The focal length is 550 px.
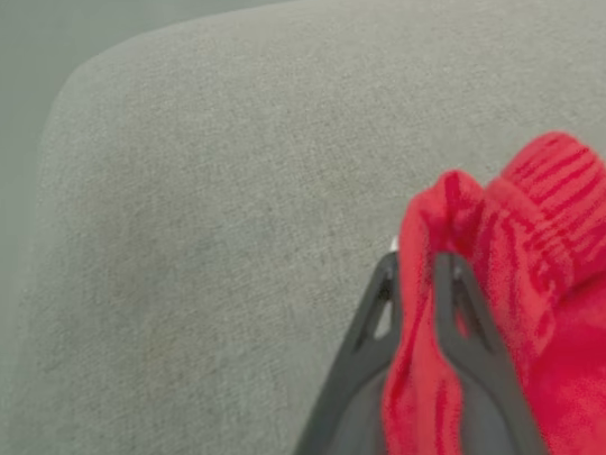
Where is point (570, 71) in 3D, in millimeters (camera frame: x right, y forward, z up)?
(155, 299, 93)

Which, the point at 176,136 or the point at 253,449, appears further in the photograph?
the point at 176,136

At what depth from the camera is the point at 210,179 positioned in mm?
277

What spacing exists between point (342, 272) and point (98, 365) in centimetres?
9.4

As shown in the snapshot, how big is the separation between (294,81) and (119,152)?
0.10 metres

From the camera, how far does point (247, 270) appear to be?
227mm

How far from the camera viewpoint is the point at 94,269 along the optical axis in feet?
0.84

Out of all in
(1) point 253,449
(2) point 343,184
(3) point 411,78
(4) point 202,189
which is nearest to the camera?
(1) point 253,449

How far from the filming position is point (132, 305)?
0.762 feet

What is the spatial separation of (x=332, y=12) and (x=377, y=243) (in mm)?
249

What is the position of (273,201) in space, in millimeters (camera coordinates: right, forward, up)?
(-12, 254, 12)

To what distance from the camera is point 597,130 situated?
9.82 inches

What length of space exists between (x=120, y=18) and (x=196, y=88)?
52.98 inches

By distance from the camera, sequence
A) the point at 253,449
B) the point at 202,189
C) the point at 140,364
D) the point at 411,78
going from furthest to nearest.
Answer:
the point at 411,78 > the point at 202,189 > the point at 140,364 > the point at 253,449

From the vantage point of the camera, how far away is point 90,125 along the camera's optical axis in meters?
0.35

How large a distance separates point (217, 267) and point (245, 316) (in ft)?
0.10

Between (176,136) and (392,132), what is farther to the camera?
(176,136)

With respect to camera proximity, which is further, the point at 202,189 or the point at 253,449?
the point at 202,189

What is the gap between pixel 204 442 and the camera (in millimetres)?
179

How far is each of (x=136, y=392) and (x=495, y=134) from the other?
7.44 inches

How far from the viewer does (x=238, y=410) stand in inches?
7.21

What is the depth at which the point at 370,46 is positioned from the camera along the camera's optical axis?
1.146ft

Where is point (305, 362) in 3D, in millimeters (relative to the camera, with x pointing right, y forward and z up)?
(1, 189, -45)
